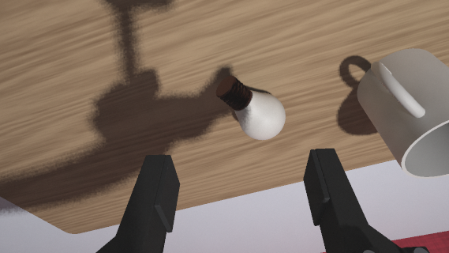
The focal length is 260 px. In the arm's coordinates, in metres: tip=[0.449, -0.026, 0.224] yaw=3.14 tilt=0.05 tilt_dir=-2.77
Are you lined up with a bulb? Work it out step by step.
Bulb: at (252, 108)
Where the gripper would land: (229, 22)
Error right in the image ≈ 0.017 m
Error up in the image ≈ -0.070 m
Image right, in the arm's axes = (cos(yaw), sin(yaw)) = (cos(3.14), sin(3.14)) = (-1.000, 0.002)
Image up, in the arm's axes = (-sin(yaw), cos(yaw)) = (-0.002, -1.000)
Move = error right × image right + error up × image up = 0.017 × (-1.000, 0.002) + (-0.070) × (-0.002, -1.000) = (-0.017, 0.070) m
Goal = tip + move = (0.449, -0.026) + (-0.017, 0.070) = (0.432, 0.044) m
Length of the move = √((-0.017)² + 0.070²) = 0.072 m
Lined up (within 0.02 m)? 0.072 ≥ 0.02, so no
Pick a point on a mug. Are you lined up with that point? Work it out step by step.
Mug: at (435, 111)
Where the gripper would land: (229, 22)
Error right in the image ≈ 0.159 m
Error up in the image ≈ -0.045 m
Image right, in the arm's axes = (cos(yaw), sin(yaw)) = (cos(3.14), sin(3.14)) = (-1.000, 0.002)
Image up, in the arm's axes = (-sin(yaw), cos(yaw)) = (-0.002, -1.000)
Move = error right × image right + error up × image up = 0.159 × (-1.000, 0.002) + (-0.045) × (-0.002, -1.000) = (-0.159, 0.045) m
Goal = tip + move = (0.449, -0.026) + (-0.159, 0.045) = (0.290, 0.019) m
Length of the move = √((-0.159)² + 0.045²) = 0.165 m
Lined up (within 0.02 m)? 0.165 ≥ 0.02, so no
